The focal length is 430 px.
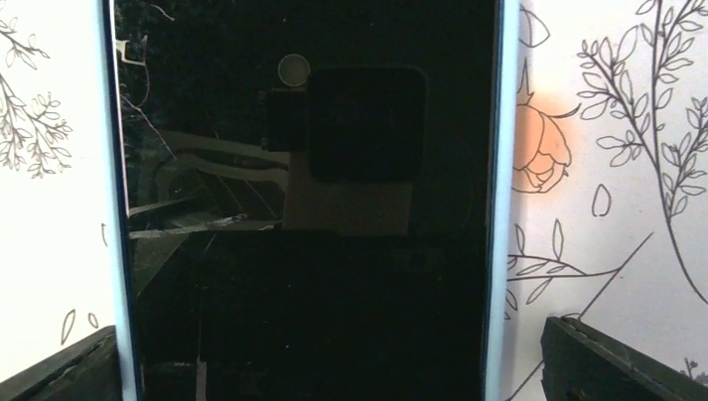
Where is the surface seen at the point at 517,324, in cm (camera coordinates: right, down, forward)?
(3.7, 2.8, 9.8)

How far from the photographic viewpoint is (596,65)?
88mm

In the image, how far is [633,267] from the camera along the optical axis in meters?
0.096

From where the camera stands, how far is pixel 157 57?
82mm

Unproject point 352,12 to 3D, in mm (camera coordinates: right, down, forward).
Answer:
(-1, -36, 82)

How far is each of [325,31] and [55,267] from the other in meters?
0.078

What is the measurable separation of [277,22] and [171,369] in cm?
7.7

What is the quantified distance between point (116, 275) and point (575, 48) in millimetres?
106

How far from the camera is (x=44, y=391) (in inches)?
2.61

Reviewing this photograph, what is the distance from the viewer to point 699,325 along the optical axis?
99 mm

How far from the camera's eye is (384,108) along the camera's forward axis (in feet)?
0.280

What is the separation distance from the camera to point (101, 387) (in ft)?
0.267

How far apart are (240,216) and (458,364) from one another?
0.058m

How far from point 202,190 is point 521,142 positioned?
0.067 m

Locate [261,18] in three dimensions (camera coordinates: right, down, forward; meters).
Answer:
(-0.018, -0.035, 0.081)

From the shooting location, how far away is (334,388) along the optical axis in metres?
0.095

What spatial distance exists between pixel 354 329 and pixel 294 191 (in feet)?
0.108

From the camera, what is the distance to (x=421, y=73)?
0.084 m
